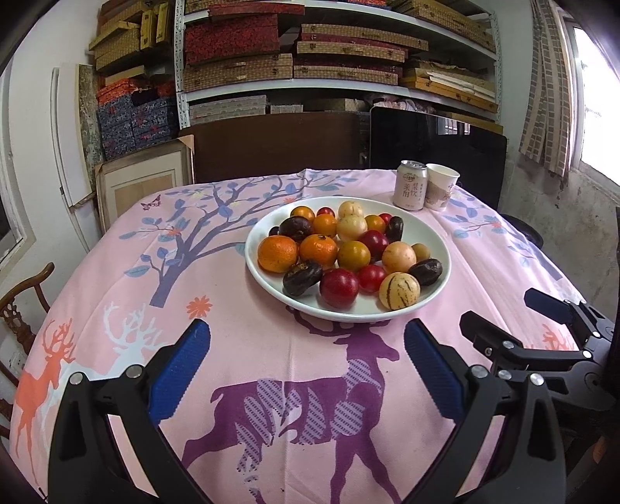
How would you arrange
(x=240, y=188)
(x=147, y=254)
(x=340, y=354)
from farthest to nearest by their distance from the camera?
(x=240, y=188) > (x=147, y=254) > (x=340, y=354)

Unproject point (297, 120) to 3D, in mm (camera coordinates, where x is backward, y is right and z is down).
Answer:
(-1008, -44, -645)

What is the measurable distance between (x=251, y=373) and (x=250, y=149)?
1.080m

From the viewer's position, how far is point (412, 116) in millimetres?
935

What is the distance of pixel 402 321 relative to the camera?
0.226 m

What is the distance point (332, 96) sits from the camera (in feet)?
3.513

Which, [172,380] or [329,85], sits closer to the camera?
[172,380]

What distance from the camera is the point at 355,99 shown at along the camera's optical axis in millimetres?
1060

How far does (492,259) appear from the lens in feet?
0.946

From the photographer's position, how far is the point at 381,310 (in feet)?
0.753

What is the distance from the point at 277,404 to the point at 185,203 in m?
0.450

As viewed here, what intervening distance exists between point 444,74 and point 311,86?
2.527 feet

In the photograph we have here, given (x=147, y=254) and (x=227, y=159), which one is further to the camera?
(x=227, y=159)

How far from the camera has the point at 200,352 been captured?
0.099 m

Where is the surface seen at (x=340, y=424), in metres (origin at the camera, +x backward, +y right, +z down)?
(-0.147, 0.026, 0.129)

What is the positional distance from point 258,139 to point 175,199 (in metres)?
0.694

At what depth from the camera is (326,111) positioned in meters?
1.010

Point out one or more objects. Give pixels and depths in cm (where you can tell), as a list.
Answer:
- white plate (437, 240): 28.9 cm
- striped yellow melon (399, 290): 20.9 cm
- wooden chair (21, 329)
